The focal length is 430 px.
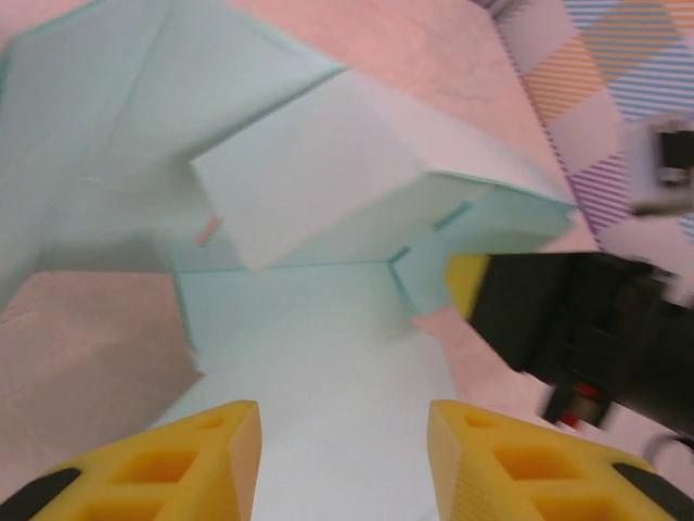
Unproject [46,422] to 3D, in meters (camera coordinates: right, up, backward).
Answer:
(-0.110, -0.060, -0.158)

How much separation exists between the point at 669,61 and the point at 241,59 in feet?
2.080

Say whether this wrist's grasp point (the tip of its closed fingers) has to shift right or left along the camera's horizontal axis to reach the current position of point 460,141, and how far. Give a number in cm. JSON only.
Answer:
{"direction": "right", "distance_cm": 3.5}

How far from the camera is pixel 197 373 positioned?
19.5cm

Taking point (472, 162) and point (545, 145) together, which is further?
point (545, 145)

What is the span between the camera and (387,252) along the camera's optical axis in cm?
25.5

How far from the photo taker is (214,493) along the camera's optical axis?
2.47 inches

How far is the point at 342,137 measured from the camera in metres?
0.097

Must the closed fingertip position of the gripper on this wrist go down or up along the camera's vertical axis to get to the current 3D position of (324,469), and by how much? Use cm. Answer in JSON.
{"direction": "down", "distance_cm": 6.8}

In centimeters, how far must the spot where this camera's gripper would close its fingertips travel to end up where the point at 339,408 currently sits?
14.1

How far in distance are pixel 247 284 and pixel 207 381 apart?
4.9cm

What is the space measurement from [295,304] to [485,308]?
0.314 feet

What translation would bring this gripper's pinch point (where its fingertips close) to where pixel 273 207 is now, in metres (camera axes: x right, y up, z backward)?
(-0.016, 0.047, -0.003)

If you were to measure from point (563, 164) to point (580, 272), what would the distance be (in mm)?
512

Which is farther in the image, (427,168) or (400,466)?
(400,466)

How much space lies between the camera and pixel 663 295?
14.4 centimetres

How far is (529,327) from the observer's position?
19.1cm

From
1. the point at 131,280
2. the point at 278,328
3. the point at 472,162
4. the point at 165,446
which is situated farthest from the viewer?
the point at 278,328

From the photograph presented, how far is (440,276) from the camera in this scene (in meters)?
0.246

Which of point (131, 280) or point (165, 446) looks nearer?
point (165, 446)

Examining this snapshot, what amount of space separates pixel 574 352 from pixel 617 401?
0.112 ft

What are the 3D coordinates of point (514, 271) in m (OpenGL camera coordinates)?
(0.080, -0.005, -0.196)

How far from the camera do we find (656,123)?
0.164 metres

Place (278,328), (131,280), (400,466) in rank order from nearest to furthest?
(131,280), (278,328), (400,466)

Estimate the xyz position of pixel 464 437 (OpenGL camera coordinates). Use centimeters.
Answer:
(2.1, -3.0, -7.2)

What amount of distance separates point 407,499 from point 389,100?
0.217m

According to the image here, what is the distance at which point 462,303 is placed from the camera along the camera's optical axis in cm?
21.6
